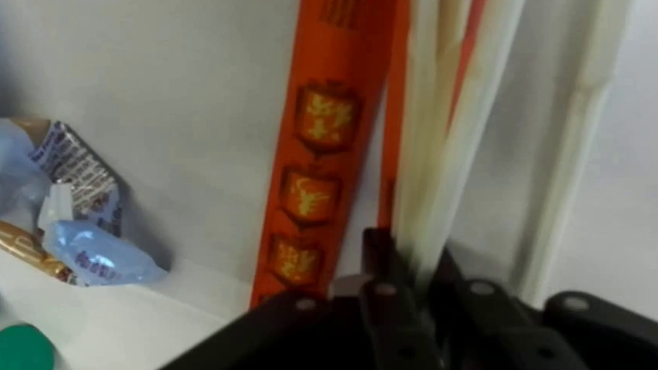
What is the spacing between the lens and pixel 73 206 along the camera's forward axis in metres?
0.170

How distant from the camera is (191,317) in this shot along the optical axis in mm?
225

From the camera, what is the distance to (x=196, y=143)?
18.9cm

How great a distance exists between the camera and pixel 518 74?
0.164m

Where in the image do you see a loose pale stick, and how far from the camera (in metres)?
(584, 92), 0.164 metres

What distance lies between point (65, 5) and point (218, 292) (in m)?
0.114

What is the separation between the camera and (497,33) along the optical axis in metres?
0.129

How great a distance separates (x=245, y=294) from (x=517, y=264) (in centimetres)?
10.0

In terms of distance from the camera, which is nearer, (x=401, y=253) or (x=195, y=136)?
(x=401, y=253)

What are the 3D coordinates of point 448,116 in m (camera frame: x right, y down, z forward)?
(0.028, -0.016, 0.137)

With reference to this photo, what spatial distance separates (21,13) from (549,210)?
0.179 m

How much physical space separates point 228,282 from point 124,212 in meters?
0.047

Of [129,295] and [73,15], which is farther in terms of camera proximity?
[129,295]

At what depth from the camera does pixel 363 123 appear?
0.544 feet

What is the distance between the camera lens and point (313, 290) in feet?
0.630

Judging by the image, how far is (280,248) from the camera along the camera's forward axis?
188 millimetres

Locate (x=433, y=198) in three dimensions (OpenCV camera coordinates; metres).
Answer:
(0.026, 0.003, 0.142)
